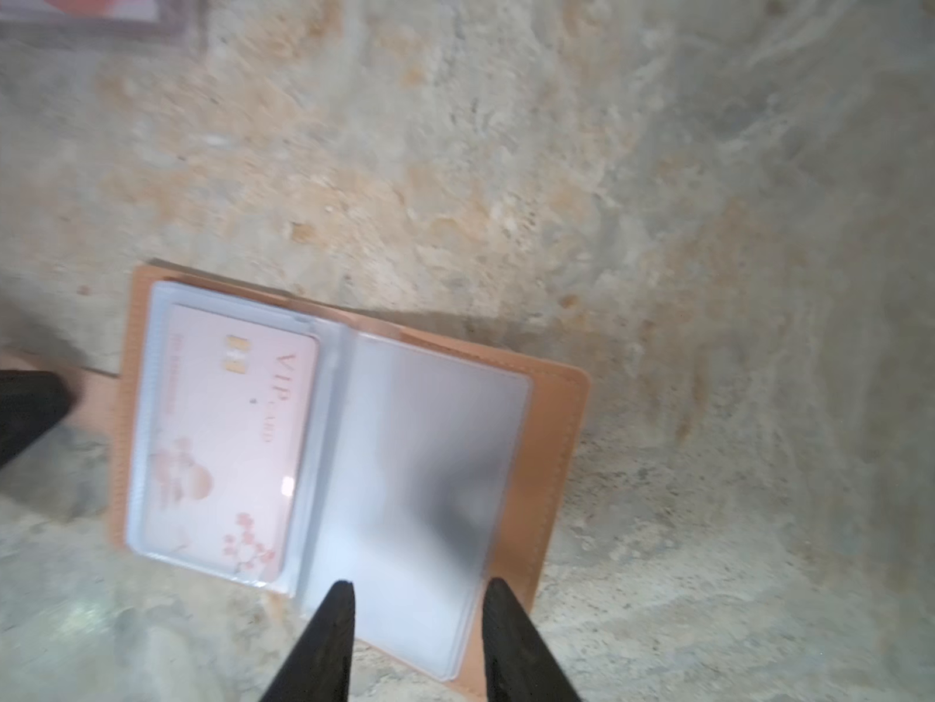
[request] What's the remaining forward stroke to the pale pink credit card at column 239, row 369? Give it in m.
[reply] 0.065 meters
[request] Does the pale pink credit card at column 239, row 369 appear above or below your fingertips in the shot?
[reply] above
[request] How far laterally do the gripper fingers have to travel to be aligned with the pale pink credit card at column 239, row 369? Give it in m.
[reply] 0.065 meters to the left
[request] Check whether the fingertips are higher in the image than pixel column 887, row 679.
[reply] yes
